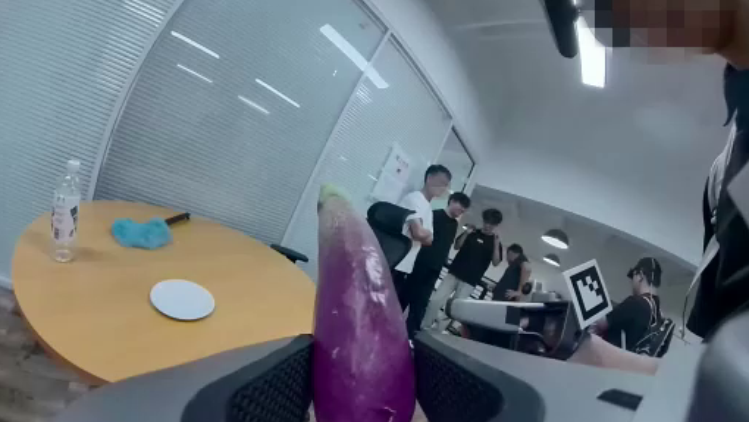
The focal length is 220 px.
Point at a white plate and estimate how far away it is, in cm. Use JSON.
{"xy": [182, 300], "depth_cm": 43.5}
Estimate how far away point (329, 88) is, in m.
1.262
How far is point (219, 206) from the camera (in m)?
1.099
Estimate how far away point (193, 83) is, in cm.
81.4
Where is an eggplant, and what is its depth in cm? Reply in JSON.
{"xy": [363, 360], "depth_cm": 9.4}
